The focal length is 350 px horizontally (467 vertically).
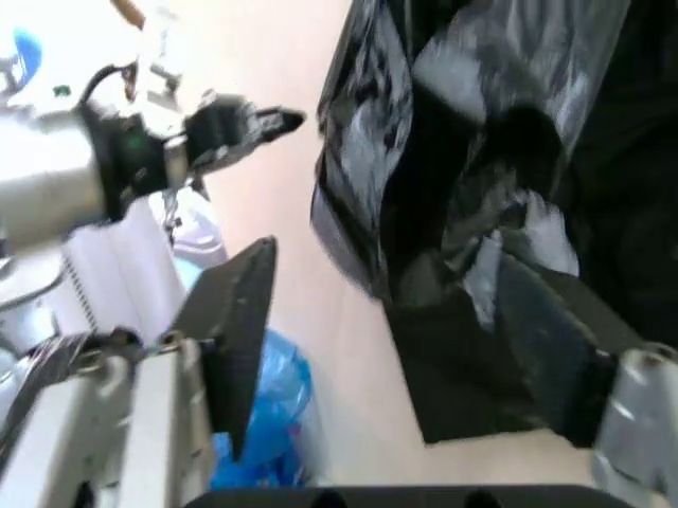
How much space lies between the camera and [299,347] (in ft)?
2.21

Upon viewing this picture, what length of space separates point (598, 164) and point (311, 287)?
0.43 metres

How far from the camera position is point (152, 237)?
1135 mm

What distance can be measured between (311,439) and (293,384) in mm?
136

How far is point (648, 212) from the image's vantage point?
256mm

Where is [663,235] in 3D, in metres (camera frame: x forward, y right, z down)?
(0.252, 0.245, -0.011)

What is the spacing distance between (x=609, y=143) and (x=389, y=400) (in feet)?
1.33

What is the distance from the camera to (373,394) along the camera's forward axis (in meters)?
0.58

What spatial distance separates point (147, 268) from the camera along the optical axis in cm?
111.5

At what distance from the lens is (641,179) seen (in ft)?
0.83

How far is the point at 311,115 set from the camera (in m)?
0.50

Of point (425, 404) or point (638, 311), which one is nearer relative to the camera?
point (638, 311)

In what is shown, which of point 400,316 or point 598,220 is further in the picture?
point 400,316

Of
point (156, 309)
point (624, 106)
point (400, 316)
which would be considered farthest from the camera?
point (156, 309)

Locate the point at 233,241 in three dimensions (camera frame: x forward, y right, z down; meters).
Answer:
(0.710, -0.210, -0.022)

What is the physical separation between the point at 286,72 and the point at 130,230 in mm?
833

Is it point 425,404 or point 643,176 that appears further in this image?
point 425,404

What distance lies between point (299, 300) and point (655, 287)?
1.602 ft

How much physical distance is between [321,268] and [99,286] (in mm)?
814

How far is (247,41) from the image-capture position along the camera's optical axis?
1.764 feet

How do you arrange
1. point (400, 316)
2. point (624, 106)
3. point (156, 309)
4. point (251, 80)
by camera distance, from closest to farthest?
point (624, 106) < point (400, 316) < point (251, 80) < point (156, 309)

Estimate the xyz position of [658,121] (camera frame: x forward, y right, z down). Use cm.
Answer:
(23.7, 22.6, -7.1)

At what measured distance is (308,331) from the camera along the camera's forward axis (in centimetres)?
64.3
